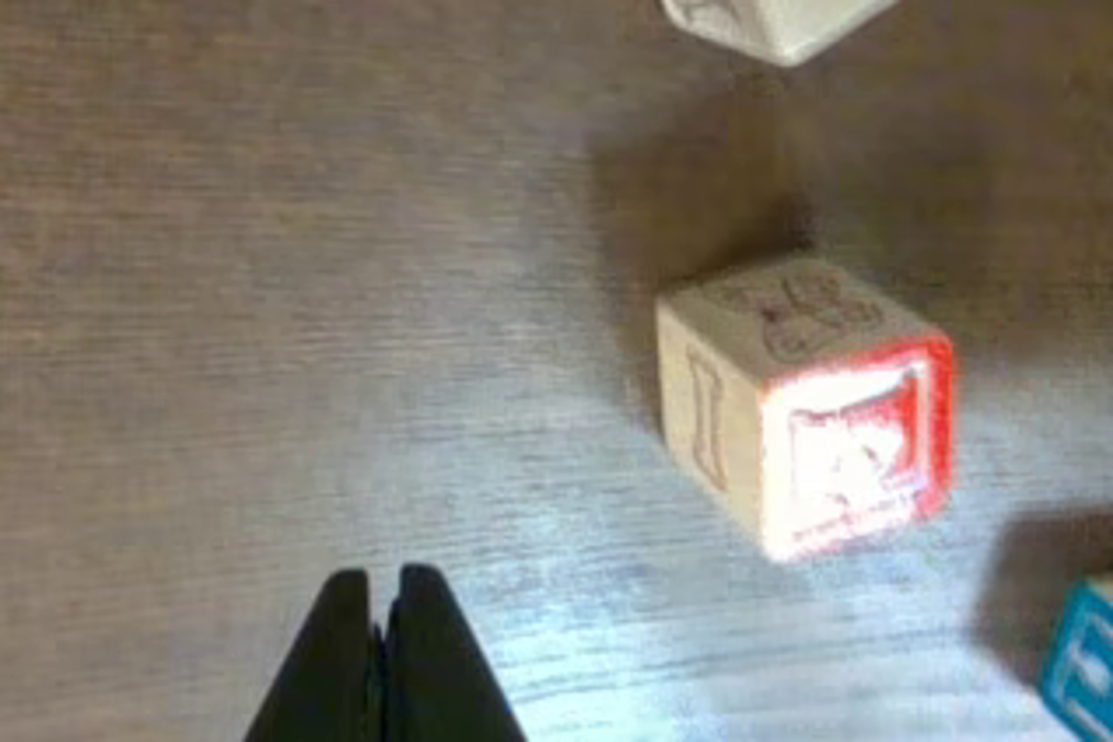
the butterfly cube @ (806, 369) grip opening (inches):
1.8
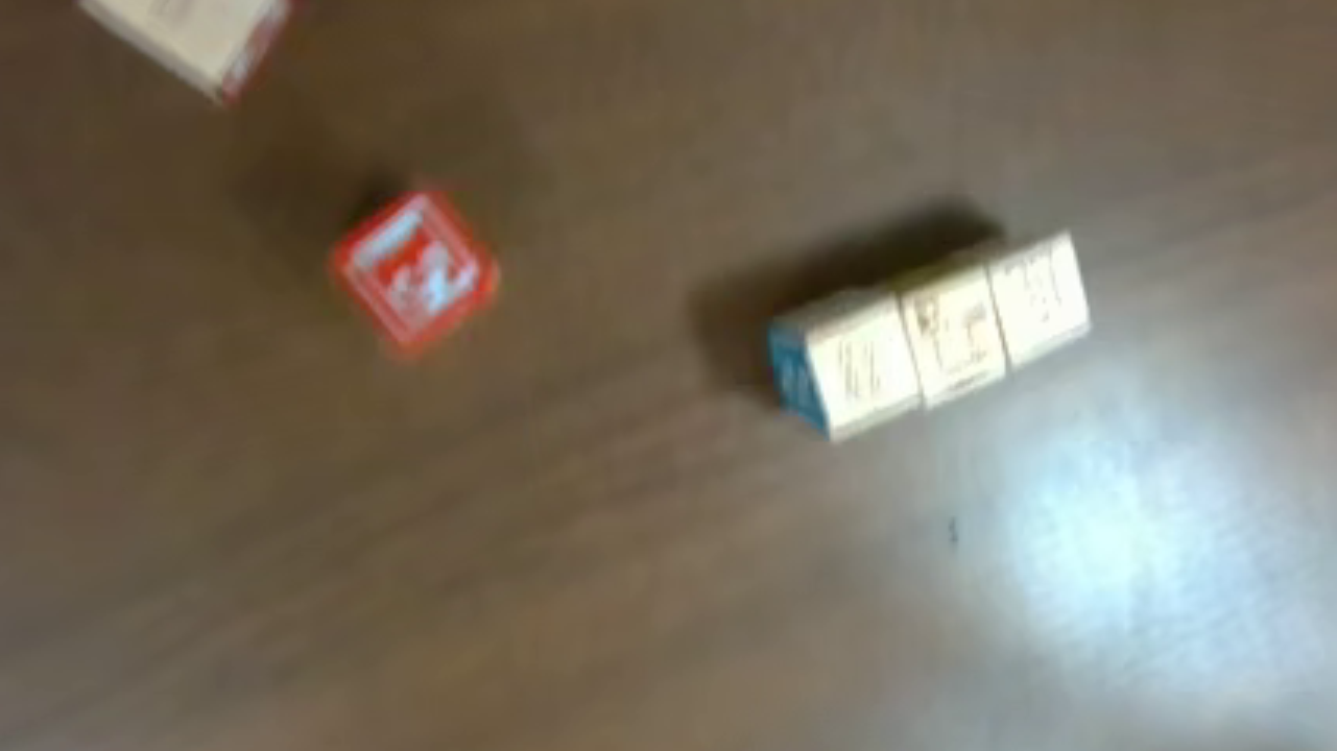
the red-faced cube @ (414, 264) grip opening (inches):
1.2
